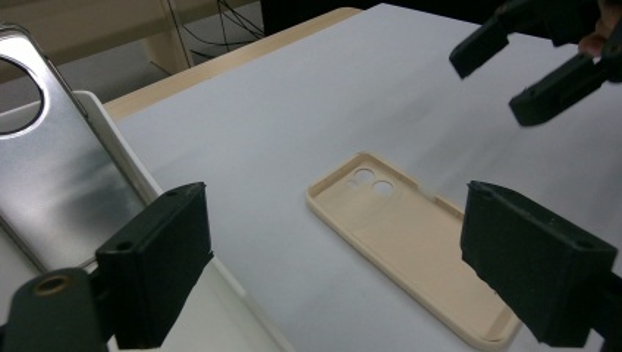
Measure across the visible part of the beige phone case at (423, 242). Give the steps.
True span: about 17.1 cm
Endpoints: (337, 170), (519, 323)
Apparent span = sqrt((519 - 337)^2 + (323 - 170)^2) = 238 px
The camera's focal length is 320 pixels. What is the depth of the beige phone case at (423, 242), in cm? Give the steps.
Depth = focal length * true span / apparent span = 320 * 17.1 / 238 = 23.0 cm
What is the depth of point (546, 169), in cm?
28.6
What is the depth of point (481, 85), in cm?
39.2
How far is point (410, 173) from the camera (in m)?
0.291
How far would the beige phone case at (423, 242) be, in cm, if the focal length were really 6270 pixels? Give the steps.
Depth = focal length * true span / apparent span = 6270 * 17.1 / 238 = 450.5 cm
